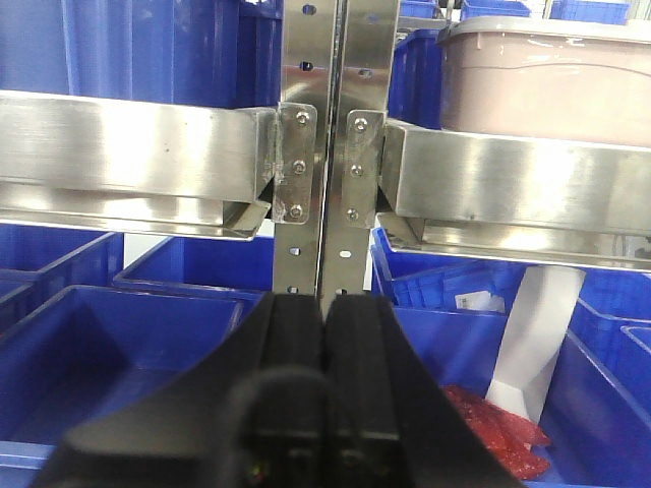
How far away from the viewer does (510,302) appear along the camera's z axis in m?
0.93

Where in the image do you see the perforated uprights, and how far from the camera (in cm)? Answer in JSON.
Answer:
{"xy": [338, 153], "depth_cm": 47.2}

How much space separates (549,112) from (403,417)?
0.65 m

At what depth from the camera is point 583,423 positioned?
0.85m

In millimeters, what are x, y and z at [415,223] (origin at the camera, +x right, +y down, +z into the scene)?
(96, 1, 474)

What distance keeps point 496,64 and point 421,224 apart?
0.28 meters

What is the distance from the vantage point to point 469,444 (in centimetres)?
6.9

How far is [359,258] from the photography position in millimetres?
488

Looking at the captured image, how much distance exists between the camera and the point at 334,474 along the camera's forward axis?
0.07m

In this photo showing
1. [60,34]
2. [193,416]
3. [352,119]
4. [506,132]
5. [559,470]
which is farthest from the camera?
[559,470]

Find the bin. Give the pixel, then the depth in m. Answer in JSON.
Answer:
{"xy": [549, 85], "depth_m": 0.623}

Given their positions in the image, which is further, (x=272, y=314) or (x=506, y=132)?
(x=506, y=132)

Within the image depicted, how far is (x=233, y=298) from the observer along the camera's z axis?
89.2cm

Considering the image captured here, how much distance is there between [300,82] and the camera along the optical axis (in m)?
0.45

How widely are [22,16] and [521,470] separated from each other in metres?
0.89

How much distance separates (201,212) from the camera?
1.357ft

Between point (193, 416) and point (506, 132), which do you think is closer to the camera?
point (193, 416)

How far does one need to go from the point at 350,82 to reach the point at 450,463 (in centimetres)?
41.6

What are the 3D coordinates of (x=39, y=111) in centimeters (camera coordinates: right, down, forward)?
(-19.9, -8.0, 37.0)
